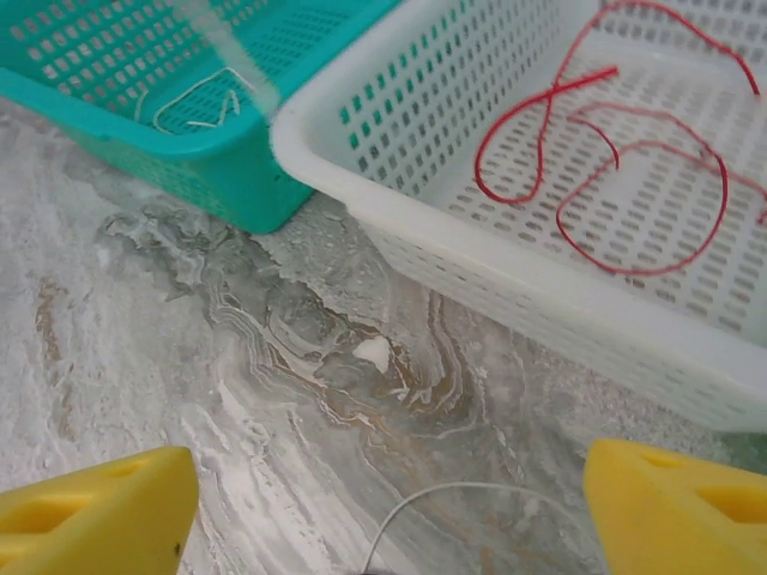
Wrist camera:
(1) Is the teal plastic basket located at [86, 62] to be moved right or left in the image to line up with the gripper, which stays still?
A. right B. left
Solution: A.
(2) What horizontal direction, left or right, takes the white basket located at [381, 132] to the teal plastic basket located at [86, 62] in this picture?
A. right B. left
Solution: B.
